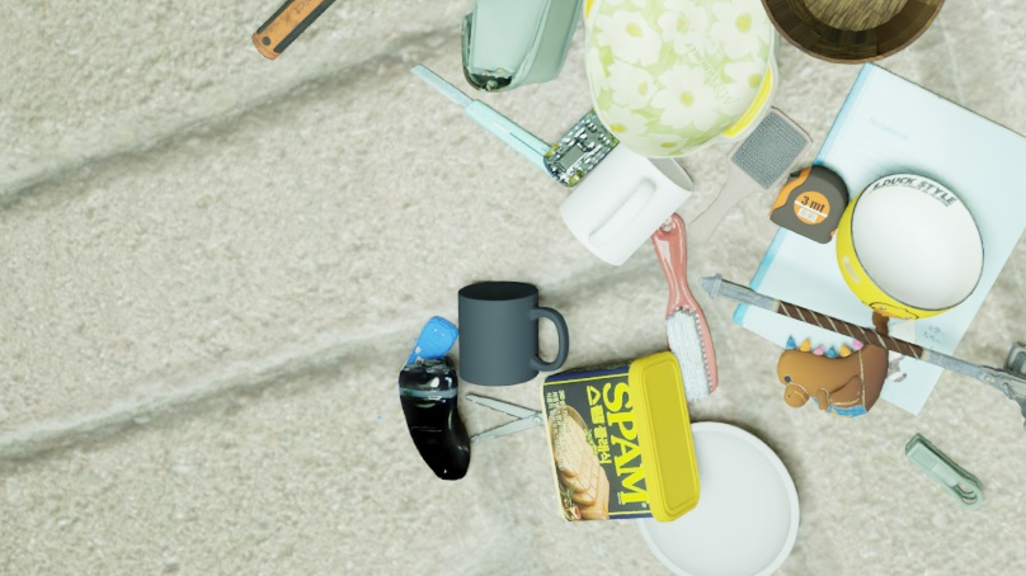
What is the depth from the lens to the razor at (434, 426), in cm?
106.5
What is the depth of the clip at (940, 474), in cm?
99.9
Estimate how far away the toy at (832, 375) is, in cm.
98.8
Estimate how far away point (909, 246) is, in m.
0.90
